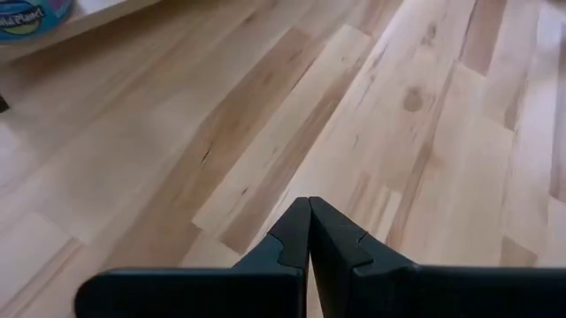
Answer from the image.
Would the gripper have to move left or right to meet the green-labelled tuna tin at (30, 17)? left
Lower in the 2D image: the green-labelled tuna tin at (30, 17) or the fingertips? the fingertips
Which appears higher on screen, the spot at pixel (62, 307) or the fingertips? the fingertips
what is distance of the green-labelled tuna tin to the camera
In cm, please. 19.0
